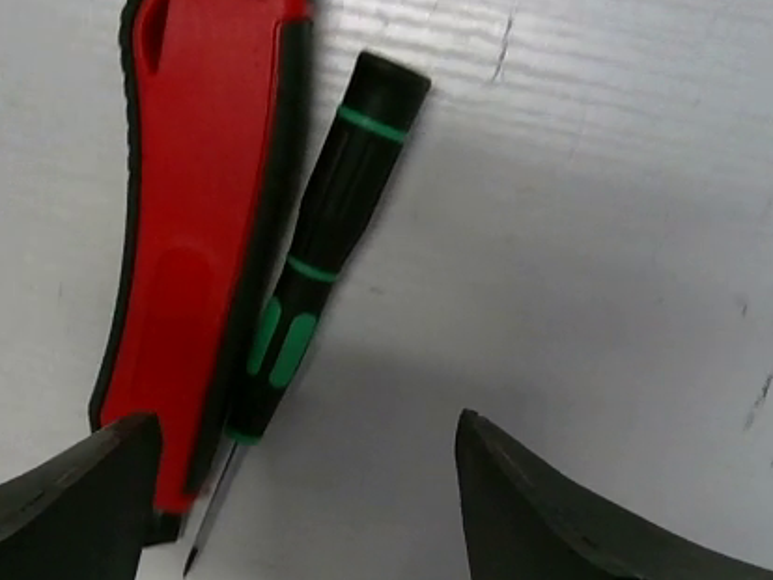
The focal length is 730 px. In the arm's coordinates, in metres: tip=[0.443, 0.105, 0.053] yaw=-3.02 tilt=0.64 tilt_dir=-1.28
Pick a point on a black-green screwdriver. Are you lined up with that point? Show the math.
Black-green screwdriver: at (383, 97)
Spot straight below the gripper: (331, 378)
Gap right in the picture ≈ 0.013 m
Gap up in the picture ≈ 0.067 m
Picture right, in the arm's axes = (cos(yaw), sin(yaw)) = (cos(-3.02), sin(-3.02)) = (-0.993, -0.121)
Picture up, in the arm's axes = (-sin(yaw), cos(yaw)) = (0.121, -0.993)
Move = gap right * picture right + gap up * picture up = 0.013 * (-0.993, -0.121) + 0.067 * (0.121, -0.993) = (-0.005, -0.068) m
New position = tip + move = (0.443, 0.105) + (-0.005, -0.068) = (0.438, 0.037) m
Distance to move = sqrt((-0.005)^2 + (-0.068)^2) = 0.068 m
Lined up (within 0.02 m)? 0.068 >= 0.02, so no
